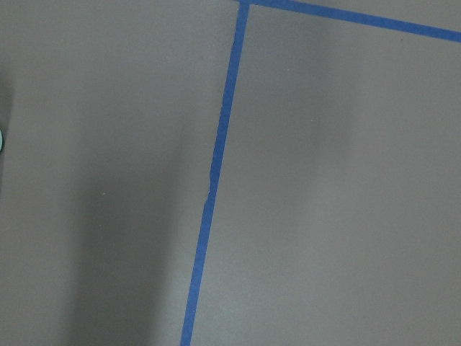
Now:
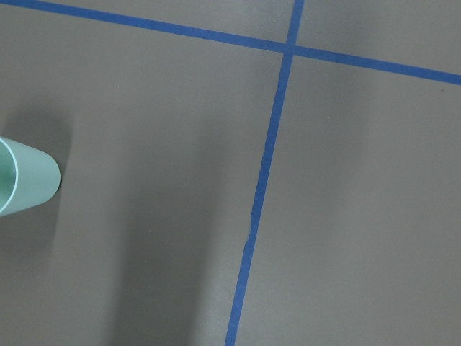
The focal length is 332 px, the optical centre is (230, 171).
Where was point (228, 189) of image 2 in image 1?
[185, 146]
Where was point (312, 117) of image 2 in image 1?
[270, 69]
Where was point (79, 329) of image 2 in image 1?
[32, 299]
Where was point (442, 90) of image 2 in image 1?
[401, 40]
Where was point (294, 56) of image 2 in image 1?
[251, 5]
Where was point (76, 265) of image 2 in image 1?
[25, 232]
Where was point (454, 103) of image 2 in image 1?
[413, 53]
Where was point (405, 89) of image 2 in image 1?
[365, 39]
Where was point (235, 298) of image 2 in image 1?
[196, 259]
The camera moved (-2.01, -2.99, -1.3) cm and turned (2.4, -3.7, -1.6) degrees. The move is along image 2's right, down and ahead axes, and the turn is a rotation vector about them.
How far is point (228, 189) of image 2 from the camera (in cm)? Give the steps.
In image 1: (185, 146)
Lens distortion: small
Corrected for the turn = (185, 146) rotated by (-2.4, 3.7, 1.6) degrees = (207, 159)
Parallax in y = 159 - 189 = -30 px
Pixels from centre = 159 - 171 = -12 px
Depth = (focal length * move down - pixels from centre * move ahead) / parallax = (332 * (-2.99) - (-12) * (-1.3)) / (-30) = (-992.68 - 15.6) / (-30) = -1008.28 / (-30) = 33.6 cm
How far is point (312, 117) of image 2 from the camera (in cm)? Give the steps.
In image 1: (270, 69)
Lens distortion: small
Corrected for the turn = (270, 69) rotated by (-2.4, 3.7, 1.6) degrees = (294, 85)
Parallax in y = 85 - 117 = -32 px
Pixels from centre = 85 - 171 = -86 px
Depth = (focal length * move down - pixels from centre * move ahead) / parallax = (332 * (-2.99) - (-86) * (-1.3)) / (-32) = (-992.68 - 111.8) / (-32) = -1104.48 / (-32) = 34.5 cm
